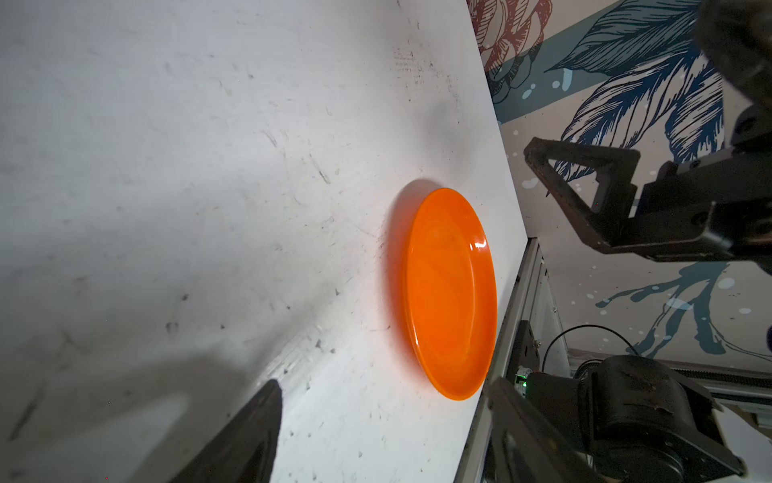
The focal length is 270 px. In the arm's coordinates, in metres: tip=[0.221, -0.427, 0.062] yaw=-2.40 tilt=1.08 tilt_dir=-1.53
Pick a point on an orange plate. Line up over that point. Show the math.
Orange plate: pixel (448, 279)
Spot straight below the gripper: (303, 372)
Offset right in the picture ≈ 0.134 m
Offset up in the picture ≈ 0.052 m
Picture right, in the arm's axes = (cos(yaw), sin(yaw)) = (cos(-2.40), sin(-2.40)) = (-0.737, -0.675)
Picture up, in the arm's axes = (-sin(yaw), cos(yaw)) = (0.675, -0.737)
Move = offset right × picture right + offset up × picture up = 0.134 × (-0.737, -0.675) + 0.052 × (0.675, -0.737) = (-0.064, -0.129) m
New position = tip + move = (0.221, -0.427) + (-0.064, -0.129) = (0.157, -0.556) m
Distance to move = √((-0.064)² + (-0.129)²) = 0.144 m
Lined up before the move (within 0.02 m)? 0.144 ≥ 0.02, so no
